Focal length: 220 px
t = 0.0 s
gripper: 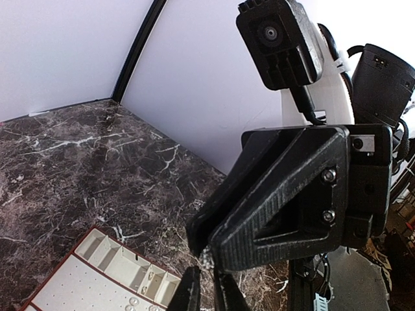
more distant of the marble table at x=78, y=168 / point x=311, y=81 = marble table at x=78, y=168
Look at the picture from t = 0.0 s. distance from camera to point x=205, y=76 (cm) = 66.8
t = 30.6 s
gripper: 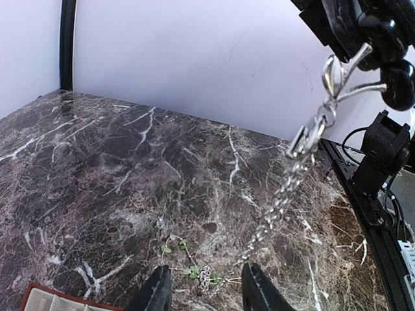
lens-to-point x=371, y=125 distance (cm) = 29.9
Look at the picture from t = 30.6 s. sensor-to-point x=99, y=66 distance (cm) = 53.4
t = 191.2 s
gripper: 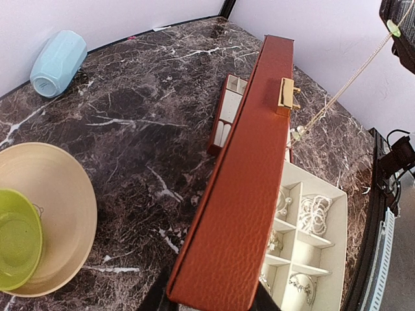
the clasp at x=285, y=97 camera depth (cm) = 11.4
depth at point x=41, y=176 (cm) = 24.7
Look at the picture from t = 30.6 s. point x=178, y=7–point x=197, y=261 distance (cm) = 50.3
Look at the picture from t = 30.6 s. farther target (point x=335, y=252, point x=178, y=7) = point x=178, y=7
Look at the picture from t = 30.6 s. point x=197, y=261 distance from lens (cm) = 20.3
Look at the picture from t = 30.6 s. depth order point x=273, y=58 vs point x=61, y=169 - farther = point x=273, y=58
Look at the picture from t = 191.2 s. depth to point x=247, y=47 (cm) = 61.7
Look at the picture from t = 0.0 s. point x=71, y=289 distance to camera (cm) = 19.6
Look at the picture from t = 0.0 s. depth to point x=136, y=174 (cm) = 46.6
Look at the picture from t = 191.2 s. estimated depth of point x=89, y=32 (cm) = 38.9
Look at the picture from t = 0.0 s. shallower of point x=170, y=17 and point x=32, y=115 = point x=32, y=115
